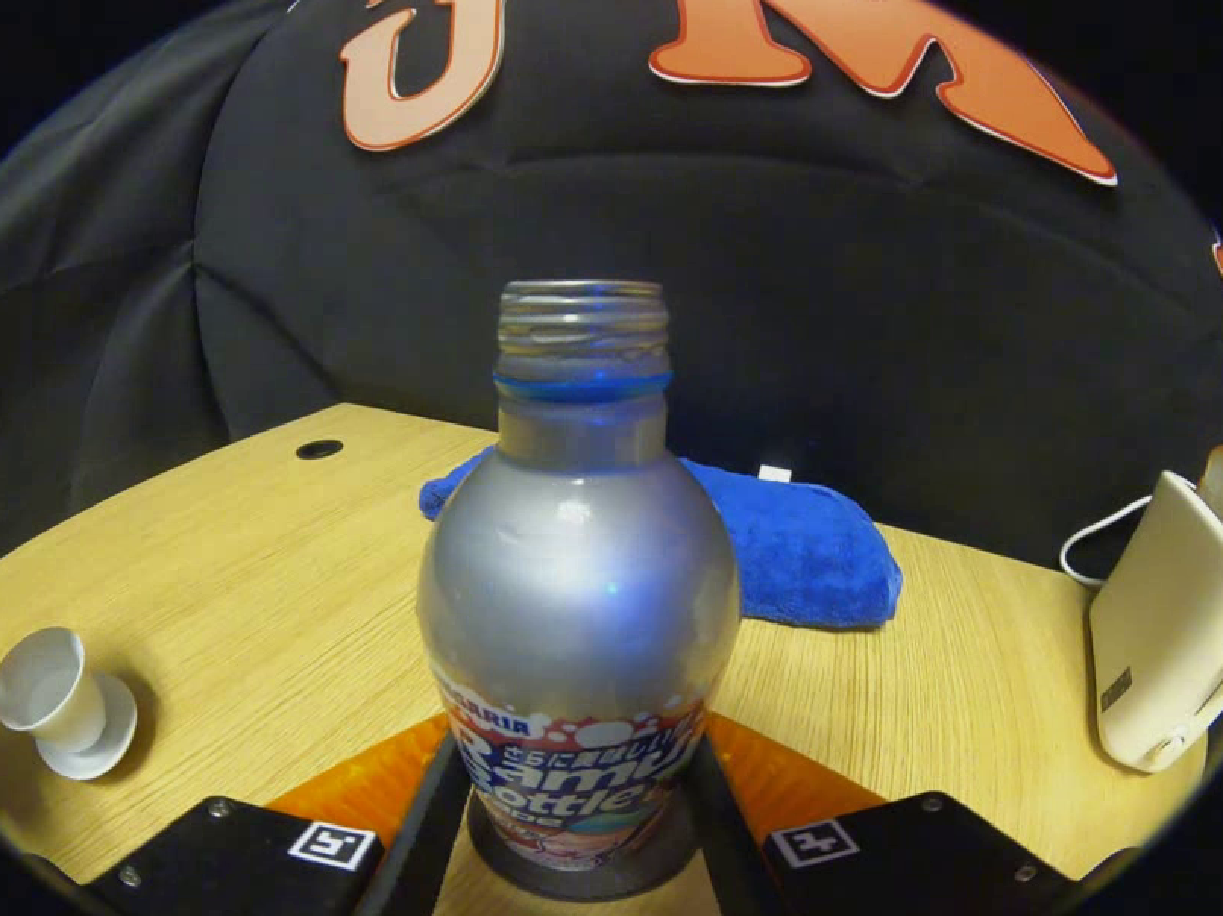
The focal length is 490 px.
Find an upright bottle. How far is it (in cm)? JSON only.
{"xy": [578, 589], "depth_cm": 6.9}
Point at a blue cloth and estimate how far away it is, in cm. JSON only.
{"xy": [809, 555], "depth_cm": 23.5}
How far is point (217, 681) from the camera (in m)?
0.172
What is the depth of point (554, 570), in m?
0.070
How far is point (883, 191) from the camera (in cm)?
17.0
